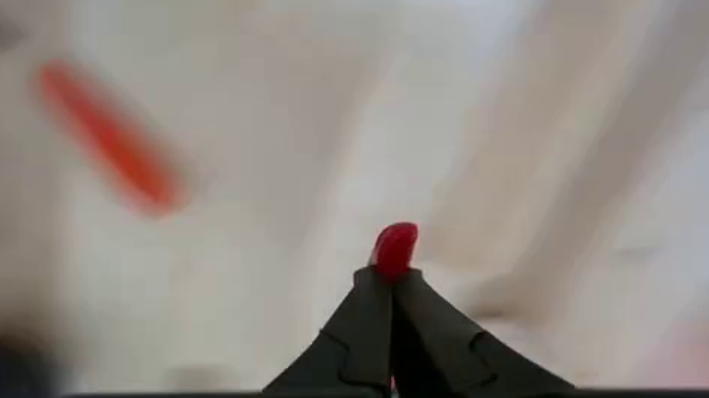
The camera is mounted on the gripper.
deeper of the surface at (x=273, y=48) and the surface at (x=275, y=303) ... The surface at (x=275, y=303)
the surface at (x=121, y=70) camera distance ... 152 mm
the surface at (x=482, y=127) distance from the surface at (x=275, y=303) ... 111 mm
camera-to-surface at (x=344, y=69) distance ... 162 mm
